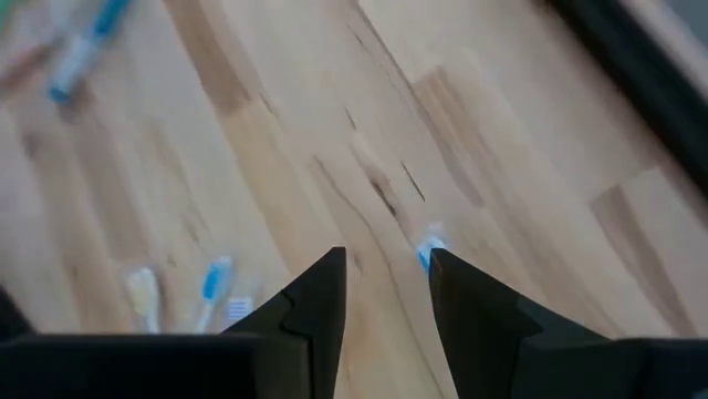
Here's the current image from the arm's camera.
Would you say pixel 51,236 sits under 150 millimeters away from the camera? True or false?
false
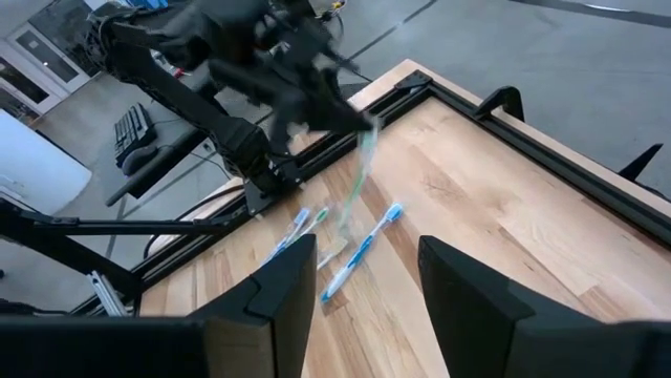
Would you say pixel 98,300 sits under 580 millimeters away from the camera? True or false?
false
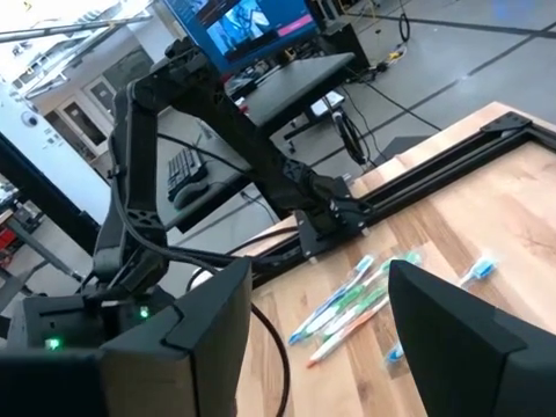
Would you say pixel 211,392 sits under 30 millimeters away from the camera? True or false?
false
